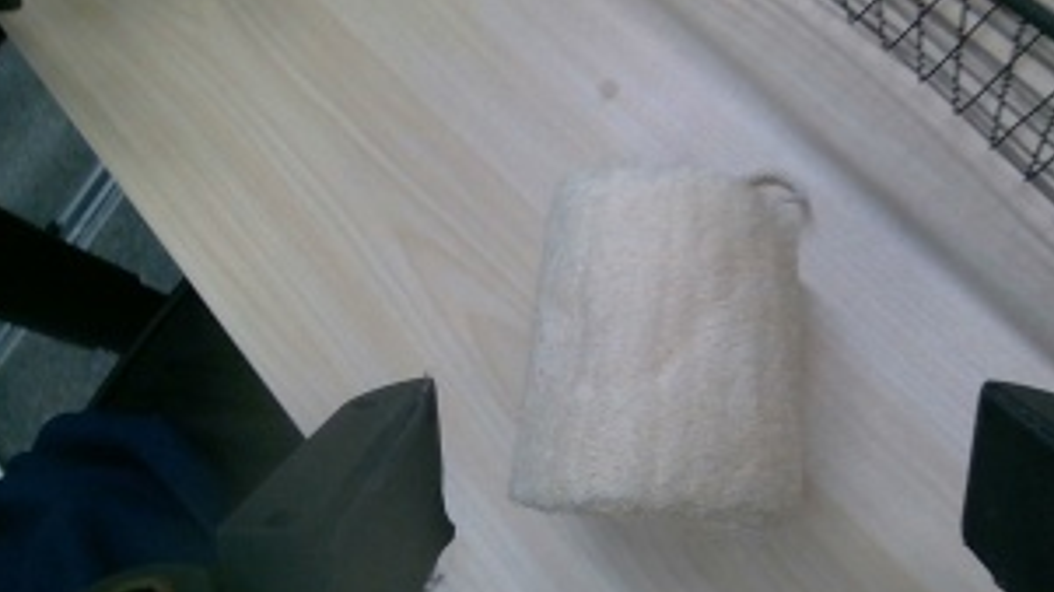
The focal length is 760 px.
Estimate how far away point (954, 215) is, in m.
0.197
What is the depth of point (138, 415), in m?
0.357
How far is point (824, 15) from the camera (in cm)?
21.4
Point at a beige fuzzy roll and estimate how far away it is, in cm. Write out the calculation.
Position in the image: (660, 425)
Edges: (654, 520), (670, 170)
Size in pixels = √((670 - 654)² + (520 - 170)²) = 350 px
Real size ≈ 7.4 cm
Depth = focal length × real size / size in pixels = 760 × 7.4 / 350 = 16.1 cm
